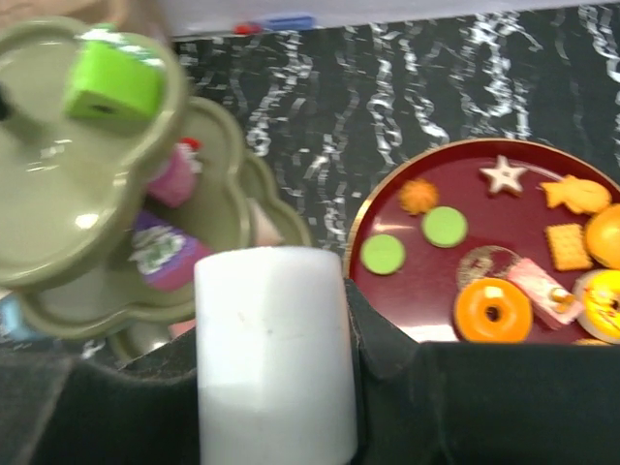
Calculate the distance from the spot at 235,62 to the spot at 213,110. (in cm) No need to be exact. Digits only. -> 24
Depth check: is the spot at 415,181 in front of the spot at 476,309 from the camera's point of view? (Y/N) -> N.
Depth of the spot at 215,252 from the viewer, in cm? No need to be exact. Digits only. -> 35
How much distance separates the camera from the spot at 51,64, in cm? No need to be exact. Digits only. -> 30
